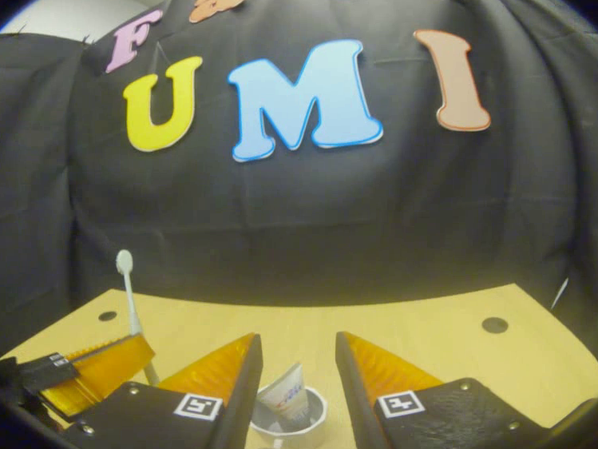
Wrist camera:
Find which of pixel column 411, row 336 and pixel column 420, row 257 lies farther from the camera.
Pixel column 420, row 257.
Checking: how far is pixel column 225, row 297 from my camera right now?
24.9 inches.
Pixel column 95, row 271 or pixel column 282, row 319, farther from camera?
Pixel column 95, row 271.
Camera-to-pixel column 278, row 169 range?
21.4 inches.
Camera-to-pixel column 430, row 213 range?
19.4 inches.
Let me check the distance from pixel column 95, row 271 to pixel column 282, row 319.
29.9 inches.
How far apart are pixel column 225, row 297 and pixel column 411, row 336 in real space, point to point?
18.4 inches.
